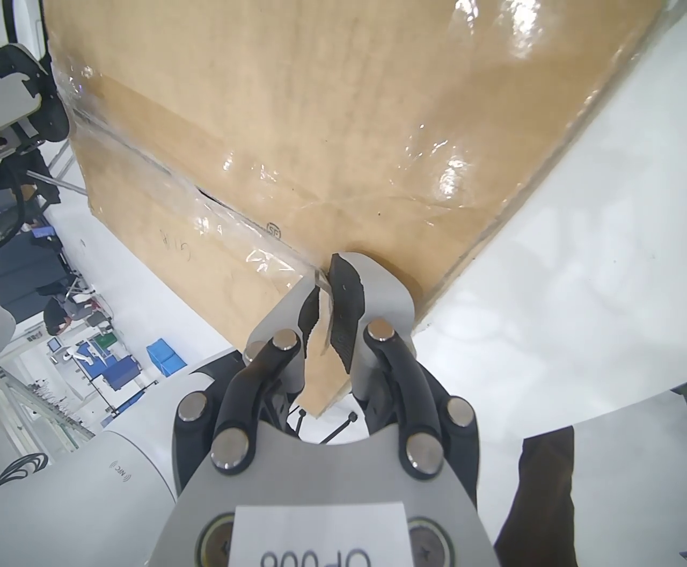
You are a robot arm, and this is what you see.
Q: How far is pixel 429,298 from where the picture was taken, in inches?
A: About 4.8 inches from the camera.
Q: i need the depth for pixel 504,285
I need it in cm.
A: Maybe 21.8 centimeters.
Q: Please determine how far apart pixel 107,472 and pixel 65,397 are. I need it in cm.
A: Just about 632.0 centimeters.
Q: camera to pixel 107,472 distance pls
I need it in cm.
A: Its depth is about 36.0 centimeters.
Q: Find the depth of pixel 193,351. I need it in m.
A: The depth is 2.562 meters.
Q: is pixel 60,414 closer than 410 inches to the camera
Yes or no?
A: Yes
